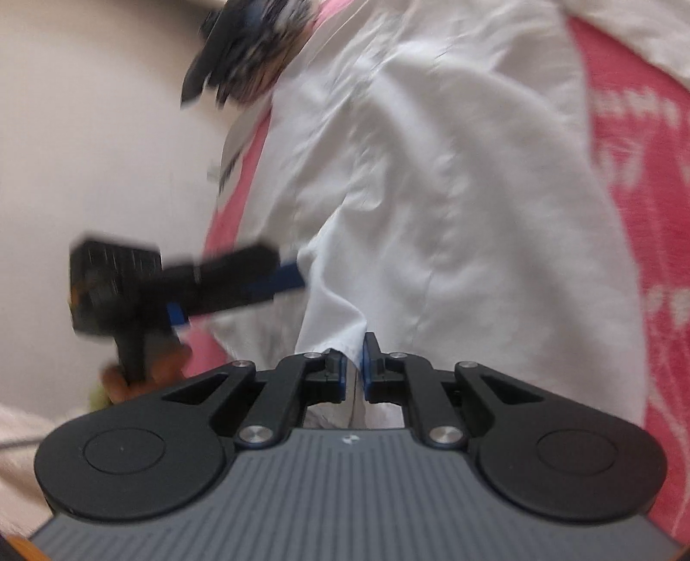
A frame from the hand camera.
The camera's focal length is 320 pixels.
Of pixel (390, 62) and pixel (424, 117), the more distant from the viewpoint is pixel (390, 62).
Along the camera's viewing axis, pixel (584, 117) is 13 centimeters out.
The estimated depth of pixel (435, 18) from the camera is 26 centimeters.
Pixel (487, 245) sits 16 centimeters from the camera.
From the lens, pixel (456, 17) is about 24 centimeters away.
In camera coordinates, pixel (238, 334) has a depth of 36 centimeters.
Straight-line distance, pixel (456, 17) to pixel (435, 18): 3 centimeters.
